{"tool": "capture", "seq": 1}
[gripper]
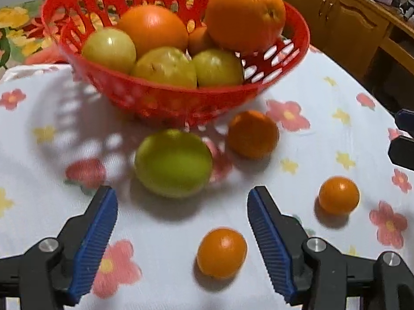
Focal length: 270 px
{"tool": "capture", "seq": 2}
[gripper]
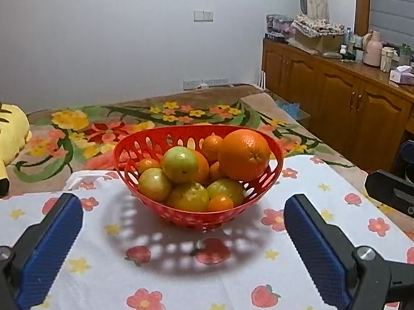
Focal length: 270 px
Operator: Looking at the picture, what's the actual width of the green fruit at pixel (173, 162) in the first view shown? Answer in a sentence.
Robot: The green fruit at pixel (173, 162) in the first view shown is approximately 5 centimeters in width.
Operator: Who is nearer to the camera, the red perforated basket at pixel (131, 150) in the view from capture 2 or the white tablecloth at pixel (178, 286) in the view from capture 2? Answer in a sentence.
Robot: In the depth comparison of the red perforated basket at pixel (131, 150) in the view from capture 2 and the white tablecloth at pixel (178, 286) in the view from capture 2, the closer one is the white tablecloth.
